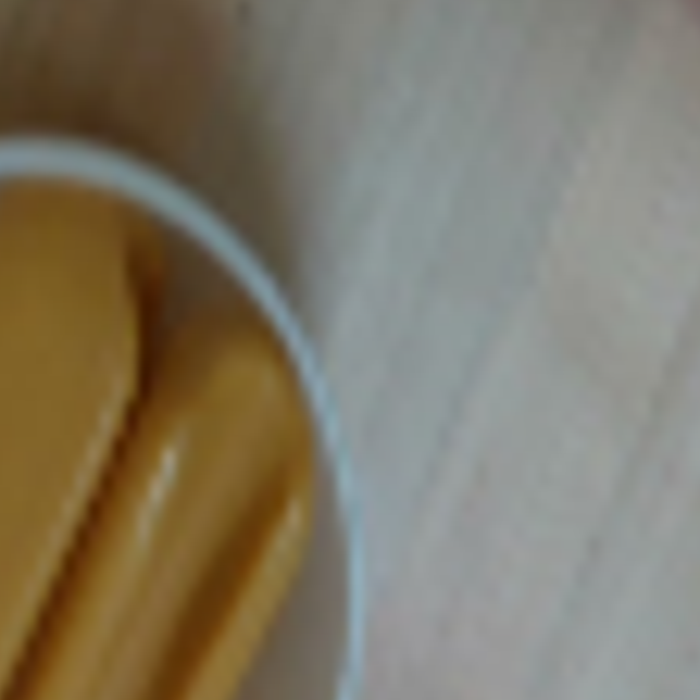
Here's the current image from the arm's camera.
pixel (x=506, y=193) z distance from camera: 30.3cm.
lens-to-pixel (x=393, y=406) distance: 31.3cm.
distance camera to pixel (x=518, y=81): 29.8cm.
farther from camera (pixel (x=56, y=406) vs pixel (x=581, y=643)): Pixel (x=581, y=643).
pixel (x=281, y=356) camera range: 27.5cm.
